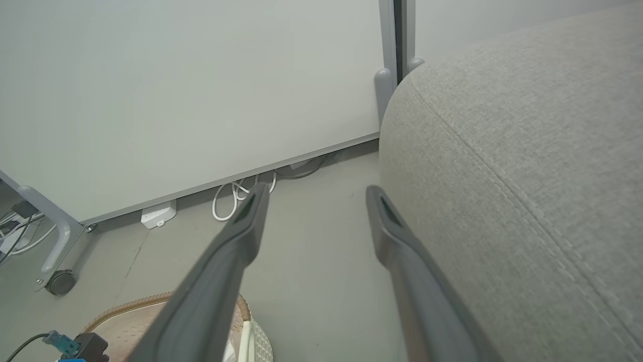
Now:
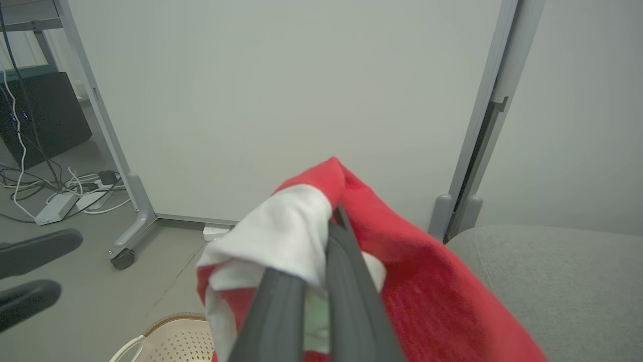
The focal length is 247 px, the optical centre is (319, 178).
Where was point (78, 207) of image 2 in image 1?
[3, 251]
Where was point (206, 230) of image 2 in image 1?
[144, 218]
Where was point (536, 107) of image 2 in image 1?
out of view
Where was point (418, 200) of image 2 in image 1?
[355, 89]
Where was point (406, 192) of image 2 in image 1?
[337, 84]
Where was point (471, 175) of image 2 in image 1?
[402, 33]
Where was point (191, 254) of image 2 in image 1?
[136, 248]
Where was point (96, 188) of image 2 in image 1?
[17, 224]
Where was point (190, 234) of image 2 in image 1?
[130, 229]
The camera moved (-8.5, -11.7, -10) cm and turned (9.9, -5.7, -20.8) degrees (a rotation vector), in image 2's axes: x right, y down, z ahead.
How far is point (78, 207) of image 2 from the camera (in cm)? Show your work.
Same point in image 1: (3, 251)
Lens distortion: too large to triangulate
Depth ≈ 96.7 cm
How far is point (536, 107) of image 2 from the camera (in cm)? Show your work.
Same point in image 1: out of view, so can't triangulate
Depth ≈ 51.6 cm
